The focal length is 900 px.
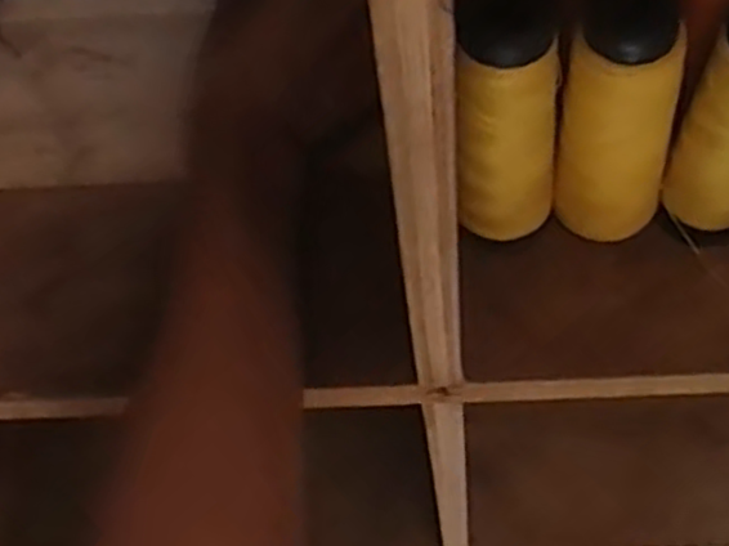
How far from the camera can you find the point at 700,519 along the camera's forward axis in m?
0.618

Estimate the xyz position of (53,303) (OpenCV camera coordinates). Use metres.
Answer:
(-0.132, 0.013, 0.390)

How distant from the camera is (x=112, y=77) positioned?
0.452 m

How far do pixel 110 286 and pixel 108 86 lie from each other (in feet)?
0.383

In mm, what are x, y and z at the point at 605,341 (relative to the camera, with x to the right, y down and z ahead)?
(98, 28, 357)

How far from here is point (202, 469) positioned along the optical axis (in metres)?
0.263

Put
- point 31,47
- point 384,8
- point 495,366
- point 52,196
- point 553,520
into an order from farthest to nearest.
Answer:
point 553,520 → point 31,47 → point 52,196 → point 495,366 → point 384,8

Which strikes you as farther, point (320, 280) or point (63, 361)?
point (320, 280)

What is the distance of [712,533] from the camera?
2.010 ft

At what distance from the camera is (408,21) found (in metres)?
0.186

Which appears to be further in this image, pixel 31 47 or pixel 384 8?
pixel 31 47

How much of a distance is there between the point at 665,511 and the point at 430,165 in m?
0.485

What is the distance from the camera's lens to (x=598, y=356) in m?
0.355

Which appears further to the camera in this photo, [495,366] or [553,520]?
[553,520]

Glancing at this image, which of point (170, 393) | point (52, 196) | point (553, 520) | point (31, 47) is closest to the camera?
point (170, 393)

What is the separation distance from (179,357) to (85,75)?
208mm

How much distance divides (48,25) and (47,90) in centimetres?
4.6

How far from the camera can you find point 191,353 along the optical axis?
0.995 ft

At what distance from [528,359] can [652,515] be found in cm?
33.3

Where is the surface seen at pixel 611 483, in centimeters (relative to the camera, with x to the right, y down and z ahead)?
(17.9, 15.3, 63.5)

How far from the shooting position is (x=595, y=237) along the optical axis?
37.0 cm

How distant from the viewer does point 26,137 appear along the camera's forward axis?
437 millimetres
